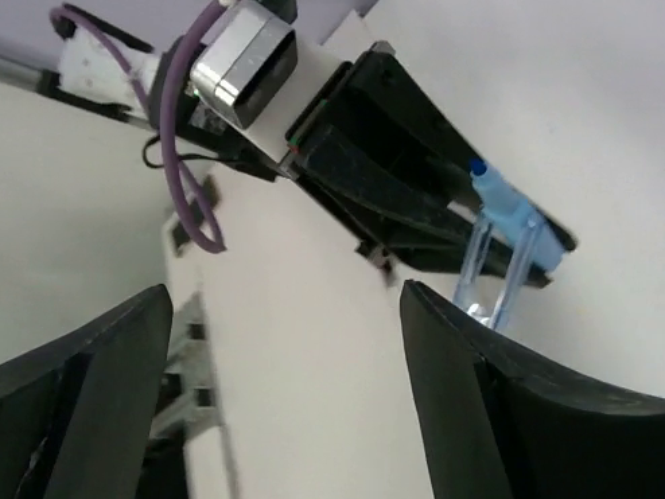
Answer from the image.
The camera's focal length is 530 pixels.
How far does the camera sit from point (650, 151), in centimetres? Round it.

44 centimetres

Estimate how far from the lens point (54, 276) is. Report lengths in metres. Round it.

1.10 metres

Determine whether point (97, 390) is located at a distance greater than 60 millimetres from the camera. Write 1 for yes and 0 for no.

1

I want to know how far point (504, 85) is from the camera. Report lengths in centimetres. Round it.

55 centimetres

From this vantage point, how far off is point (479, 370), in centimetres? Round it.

9 centimetres

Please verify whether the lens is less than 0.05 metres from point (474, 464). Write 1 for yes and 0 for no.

0

